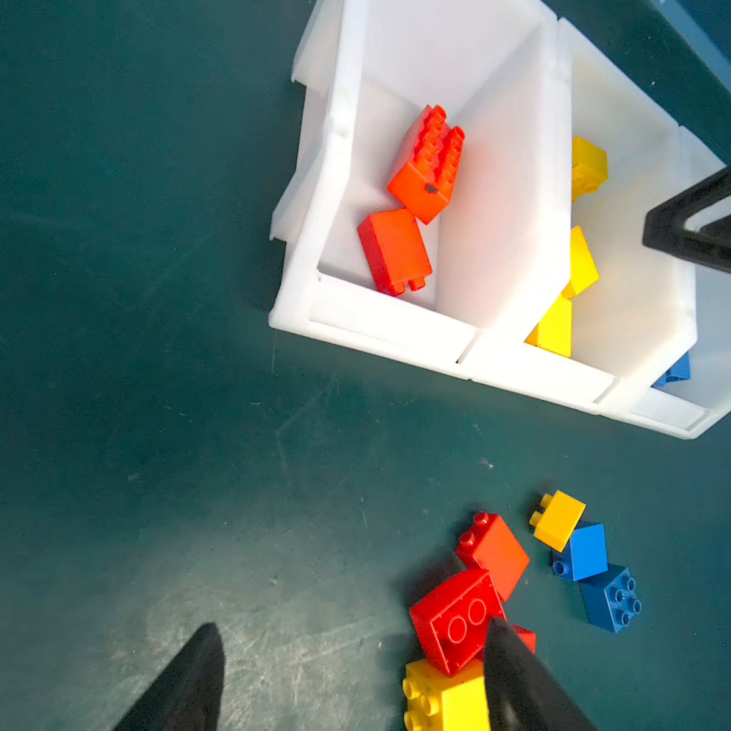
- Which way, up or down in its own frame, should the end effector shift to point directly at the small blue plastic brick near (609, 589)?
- down
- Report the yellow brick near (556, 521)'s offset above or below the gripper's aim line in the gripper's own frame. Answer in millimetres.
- down 105 mm
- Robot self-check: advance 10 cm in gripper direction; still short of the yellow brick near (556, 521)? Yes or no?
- yes
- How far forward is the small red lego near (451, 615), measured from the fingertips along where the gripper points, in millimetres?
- 85 mm
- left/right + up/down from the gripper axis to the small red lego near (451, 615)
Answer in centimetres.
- right 5.5 cm, down 11.0 cm
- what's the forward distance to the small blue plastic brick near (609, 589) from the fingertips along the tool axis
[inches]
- 5.3 in
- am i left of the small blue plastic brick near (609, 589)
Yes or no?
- yes
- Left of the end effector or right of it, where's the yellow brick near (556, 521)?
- right
